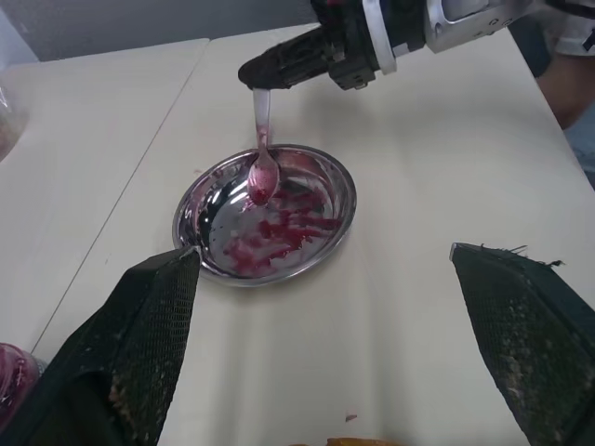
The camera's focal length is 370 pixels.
Operator: How far is the metal dish at x=324, y=231 from me, looking through this camera (centimetres)? Answer in a sentence.
Robot: Its depth is about 27.0 centimeters.
Operator: What's the range from the camera to the spot at pixel x=264, y=400 (centimetres)? Tell me briefly.
Robot: Roughly 21.1 centimeters.
Operator: Which is farther out, the spoon at x=261, y=166 or the spot at pixel x=352, y=321? Answer in a sentence.
Robot: The more distant is the spoon at x=261, y=166.
Operator: Which of these two is further from the camera: the spot at pixel x=253, y=303, the spot at pixel x=212, y=58? Tell me briefly.
Robot: Probably the spot at pixel x=212, y=58.
Operator: Depth reading at the spot at pixel x=414, y=236 (centimetres)? Answer in a sentence.
Robot: The spot at pixel x=414, y=236 sits about 26.0 centimeters away.
